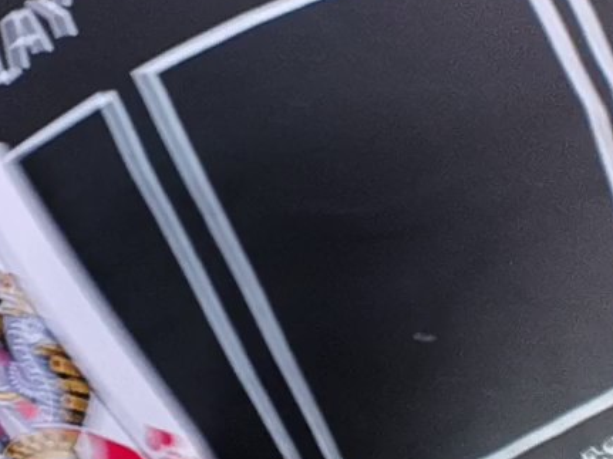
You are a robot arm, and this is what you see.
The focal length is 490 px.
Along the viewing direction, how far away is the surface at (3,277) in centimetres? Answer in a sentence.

The z-distance from the camera to the surface at (3,277) is 8.1 cm.

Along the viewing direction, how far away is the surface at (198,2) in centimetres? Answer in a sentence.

The z-distance from the camera to the surface at (198,2) is 7.5 cm.

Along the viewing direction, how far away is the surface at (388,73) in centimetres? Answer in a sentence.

The z-distance from the camera to the surface at (388,73) is 7.7 cm.

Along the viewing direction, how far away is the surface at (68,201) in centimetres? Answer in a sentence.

The z-distance from the camera to the surface at (68,201) is 8.1 cm.

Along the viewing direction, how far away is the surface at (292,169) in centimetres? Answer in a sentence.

The z-distance from the camera to the surface at (292,169) is 8.0 cm.

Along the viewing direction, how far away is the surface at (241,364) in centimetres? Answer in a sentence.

The z-distance from the camera to the surface at (241,364) is 8.6 cm.

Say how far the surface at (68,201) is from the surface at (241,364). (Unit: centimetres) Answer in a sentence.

The straight-line distance between the surface at (68,201) and the surface at (241,364) is 4.4 cm.

